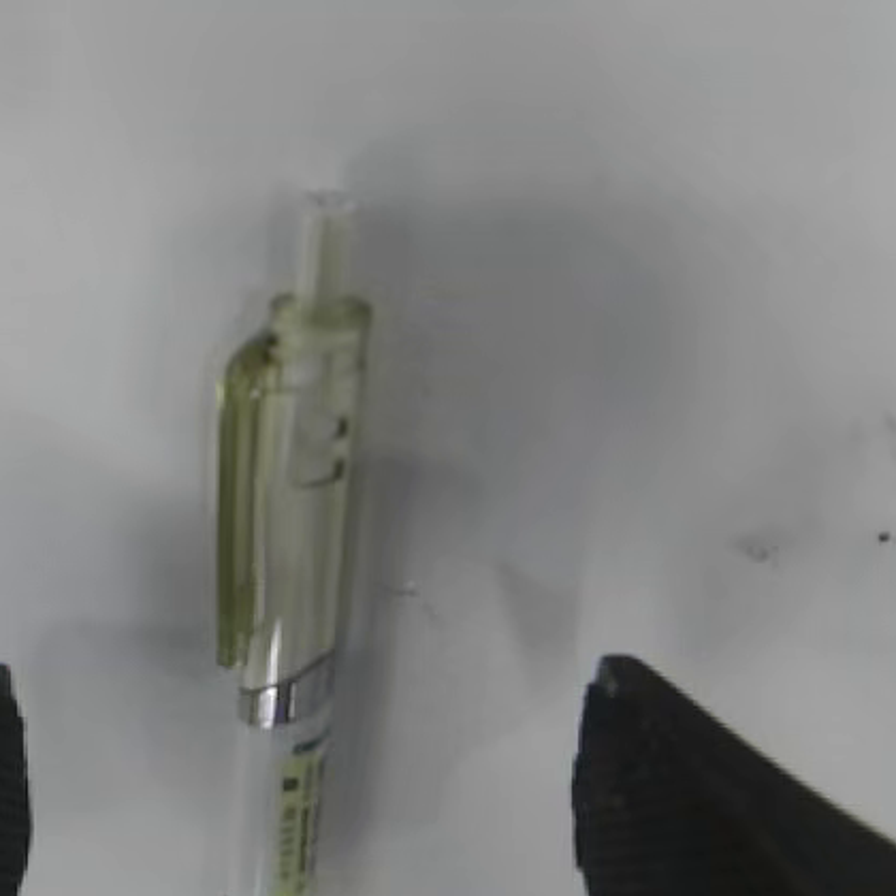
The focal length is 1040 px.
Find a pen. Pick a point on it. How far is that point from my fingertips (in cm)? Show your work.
Where the fingertips would meet: at (295, 689), depth ≈ 12.1 cm
Pen: at (293, 378), depth ≈ 11.0 cm
Forward = object depth − fingertip depth = 11.0 − 12.1 = -1.1 cm
Right of the fingertips ≈ 0.0 cm
Down from the fingertips ≈ -3.5 cm
Straight-line distance = √(forward² + right² + down²) = √((-1.1)² + 0.0² + (-3.5)²) = 3.7 cm
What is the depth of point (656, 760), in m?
0.10
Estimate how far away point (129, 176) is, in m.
0.11
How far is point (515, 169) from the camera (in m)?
0.11
